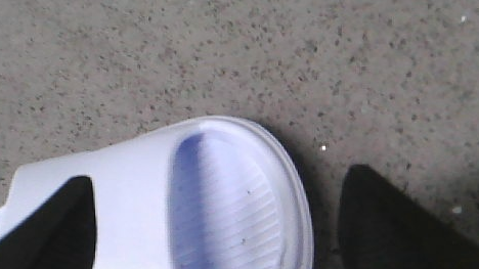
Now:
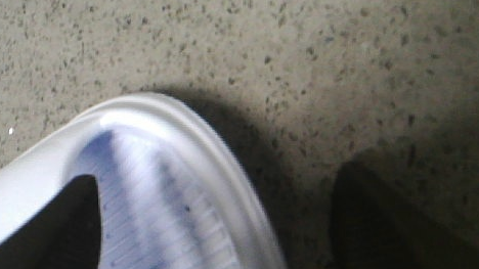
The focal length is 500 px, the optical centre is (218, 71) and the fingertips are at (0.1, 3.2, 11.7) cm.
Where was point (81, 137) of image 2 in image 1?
[185, 132]
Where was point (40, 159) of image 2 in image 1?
[154, 139]
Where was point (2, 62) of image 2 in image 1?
[113, 81]
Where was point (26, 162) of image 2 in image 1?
[143, 140]
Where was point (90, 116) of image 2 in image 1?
[192, 121]
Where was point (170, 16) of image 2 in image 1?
[256, 74]
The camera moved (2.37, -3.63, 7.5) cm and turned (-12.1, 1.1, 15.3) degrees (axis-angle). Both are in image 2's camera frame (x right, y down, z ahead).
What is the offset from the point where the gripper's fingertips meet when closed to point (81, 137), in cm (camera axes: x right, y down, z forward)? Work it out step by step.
Same point in image 1: (185, 132)
Lens distortion: small
Corrected for the turn = (185, 132) rotated by (12.1, -1.1, -15.3) degrees = (179, 35)
Disparity in y = 35 - 137 = -102 px
Pixels from centre = 35 - 71 = -36 px
Depth = (focal length · move down - pixels from centre · move ahead) / disparity = (500 · (-3.63) - (-36) · 7.5) / (-102) = (-1815 - (-270)) / (-102) = -1545 / (-102) = 15.1 cm
Right of the camera = (x - centre x) · depth / focal length = (81 - 218) · 15.1 / 500 = -4.1 cm
Down from the camera = (y - centre y) · depth / focal length = (137 - 71) · 15.1 / 500 = 2.0 cm
Offset = (right, down, depth) - fingertips = (-4.1, 2.0, 15.1) - (0.1, 3.2, 11.7) = (-4.2, -1.2, 3.4) cm
Between the fingers? no
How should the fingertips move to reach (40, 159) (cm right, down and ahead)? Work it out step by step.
Same point in image 1: (154, 139)
Lens distortion: small
Corrected for the turn = (154, 139) rotated by (12.1, -1.1, -15.3) degrees = (151, 50)
Disparity in x = 151 - 40 = 111 px
Pixels from centre = 151 - 218 = -67 px
Depth = (focal length · move right - pixels from centre · move ahead) / disparity = (500 · 2.37 - (-67) · 7.5) / 111 = (1185 - (-502.5)) / 111 = 1687.5 / 111 = 15.2 cm
Right of the camera = (x - centre x) · depth / focal length = (40 - 218) · 15.2 / 500 = -5.4 cm
Down from the camera = (y - centre y) · depth / focal length = (159 - 71) · 15.2 / 500 = 2.7 cm
Offset = (right, down, depth) - fingertips = (-5.4, 2.7, 15.2) - (0.1, 3.2, 11.7) = (-5.5, -0.5, 3.5) cm
Between the fingers? no
